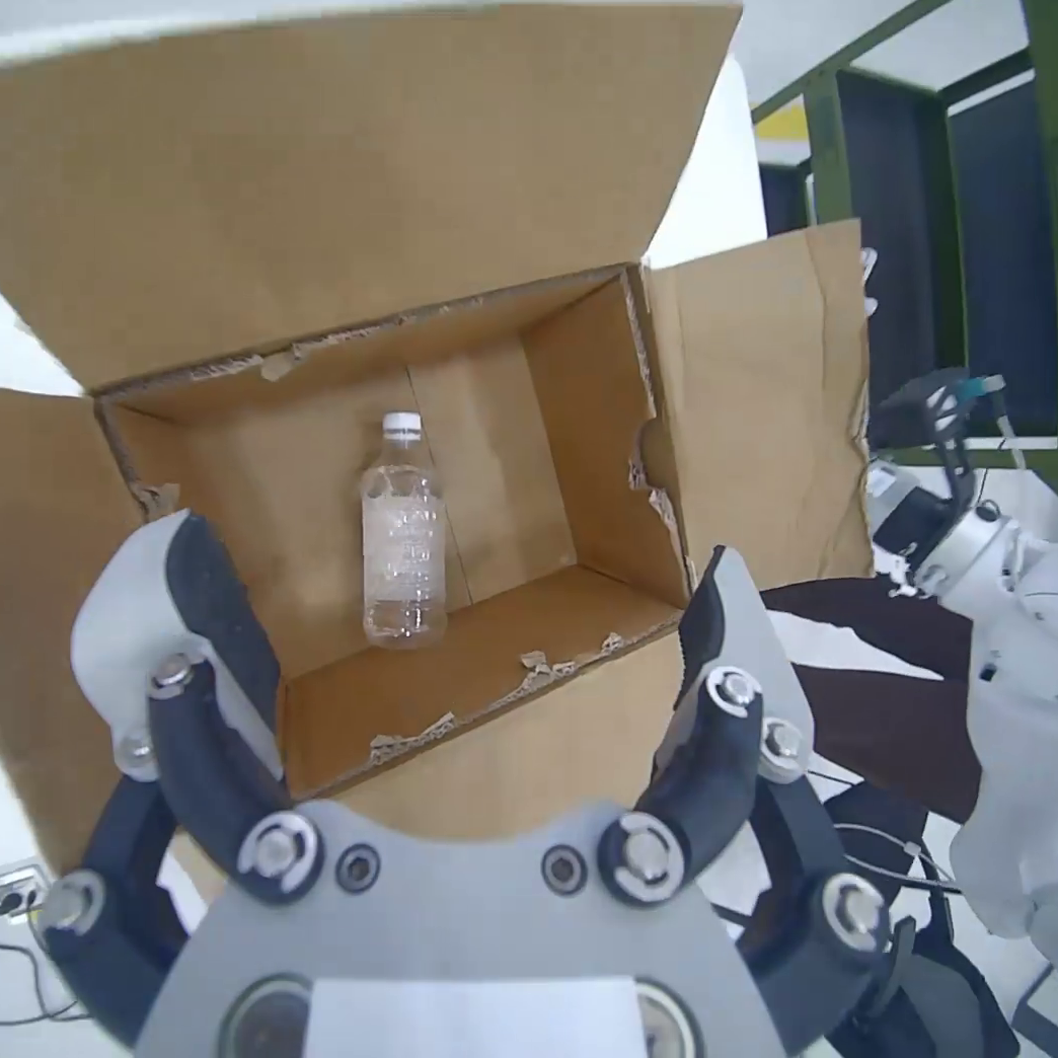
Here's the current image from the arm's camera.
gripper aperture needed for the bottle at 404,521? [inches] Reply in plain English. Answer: The width of the bottle at 404,521 is 2.4 in.
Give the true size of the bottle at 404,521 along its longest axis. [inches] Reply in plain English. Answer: The estimate for the length of the bottle at 404,521 is 7.0 in.
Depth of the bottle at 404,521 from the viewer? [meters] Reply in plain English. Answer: Relative to the camera, the bottle at 404,521 sits at a depth of 0.351 m.
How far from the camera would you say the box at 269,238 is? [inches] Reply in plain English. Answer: The box at 269,238 has a depth from the camera of 7.2 in.
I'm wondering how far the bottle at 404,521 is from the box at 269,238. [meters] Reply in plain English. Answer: The box at 269,238 and the bottle at 404,521 sit about 0.202 m from each other.
